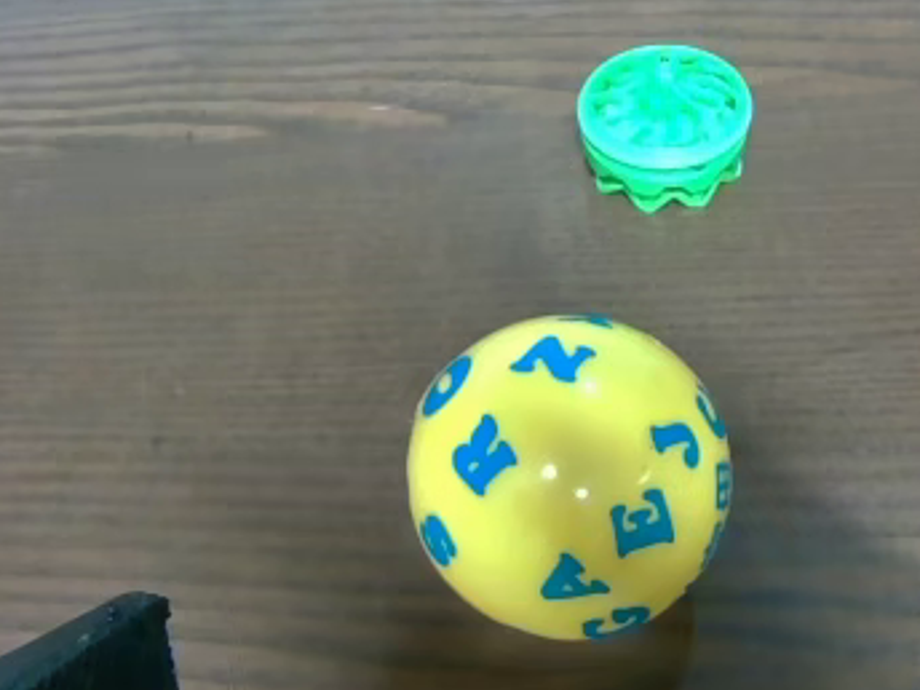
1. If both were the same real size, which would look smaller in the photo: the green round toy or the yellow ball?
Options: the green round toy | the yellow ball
the green round toy
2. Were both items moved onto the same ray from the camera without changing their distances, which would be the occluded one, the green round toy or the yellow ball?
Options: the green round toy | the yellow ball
the green round toy
